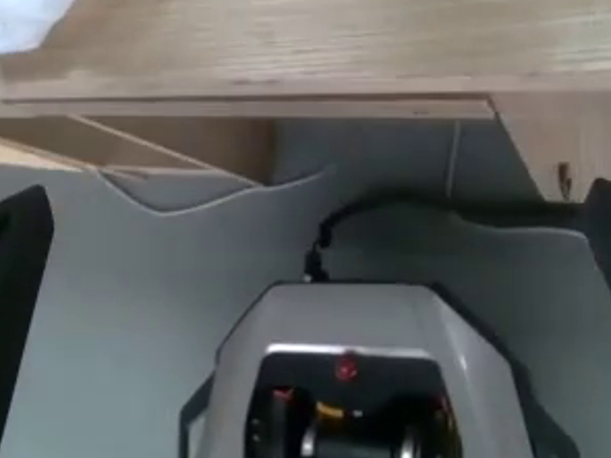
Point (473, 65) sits 16.1 inches from the camera.
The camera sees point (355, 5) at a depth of 17.5 inches.
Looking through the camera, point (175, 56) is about 19.3 inches away.
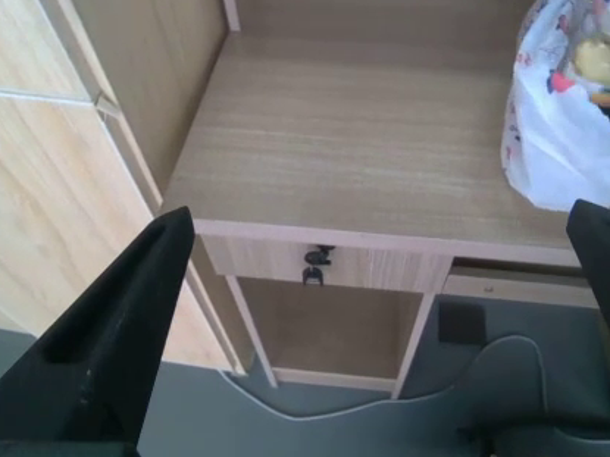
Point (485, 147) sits 21.0 inches from the camera.
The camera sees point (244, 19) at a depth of 26.8 inches.
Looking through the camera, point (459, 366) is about 42.4 inches away.
